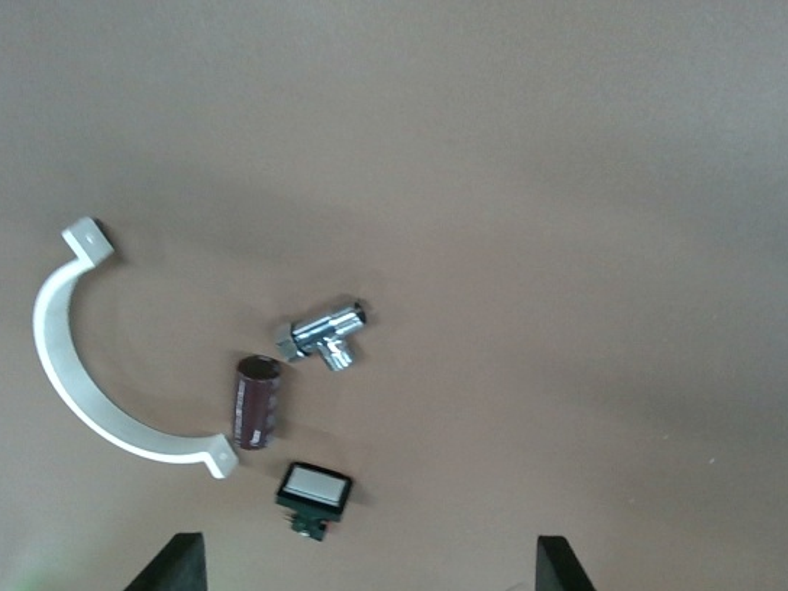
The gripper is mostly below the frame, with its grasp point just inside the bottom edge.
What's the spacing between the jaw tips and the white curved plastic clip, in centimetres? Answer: Approximately 33.9 centimeters.
